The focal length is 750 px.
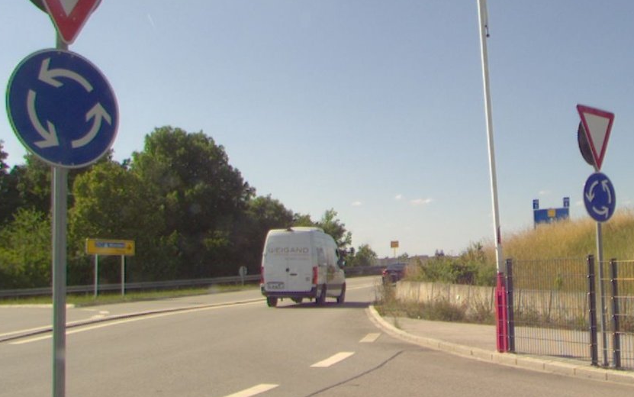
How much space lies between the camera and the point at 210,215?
66755mm

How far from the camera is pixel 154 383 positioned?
900 cm

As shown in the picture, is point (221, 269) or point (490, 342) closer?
point (490, 342)

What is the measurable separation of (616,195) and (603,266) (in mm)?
11953

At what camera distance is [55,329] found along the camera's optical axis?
17.2m

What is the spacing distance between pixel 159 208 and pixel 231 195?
14.5 meters

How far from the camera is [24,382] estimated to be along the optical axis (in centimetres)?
950

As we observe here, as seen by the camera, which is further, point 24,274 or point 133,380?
point 24,274

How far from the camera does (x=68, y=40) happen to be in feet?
13.9

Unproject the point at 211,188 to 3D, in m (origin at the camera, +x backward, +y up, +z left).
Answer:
(-67.78, 0.81, 8.84)

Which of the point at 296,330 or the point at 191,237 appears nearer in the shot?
the point at 296,330

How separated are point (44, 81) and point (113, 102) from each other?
379 millimetres

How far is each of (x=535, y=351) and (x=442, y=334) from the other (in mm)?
3013

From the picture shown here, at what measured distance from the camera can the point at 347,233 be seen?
74264 mm

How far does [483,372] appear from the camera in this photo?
353 inches

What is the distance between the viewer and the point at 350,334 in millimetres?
14183

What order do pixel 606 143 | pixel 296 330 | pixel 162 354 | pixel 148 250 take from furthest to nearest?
pixel 148 250, pixel 296 330, pixel 162 354, pixel 606 143

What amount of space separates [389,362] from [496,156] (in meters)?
3.22

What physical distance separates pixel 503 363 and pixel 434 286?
10.6 m

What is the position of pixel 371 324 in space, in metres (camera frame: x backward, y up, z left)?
(-16.59, -2.70, -1.24)

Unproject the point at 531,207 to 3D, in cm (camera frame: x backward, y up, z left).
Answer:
(-6974, -72, -2056)

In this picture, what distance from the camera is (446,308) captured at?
674 inches

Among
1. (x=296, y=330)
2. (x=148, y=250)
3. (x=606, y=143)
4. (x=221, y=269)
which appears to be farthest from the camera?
(x=221, y=269)
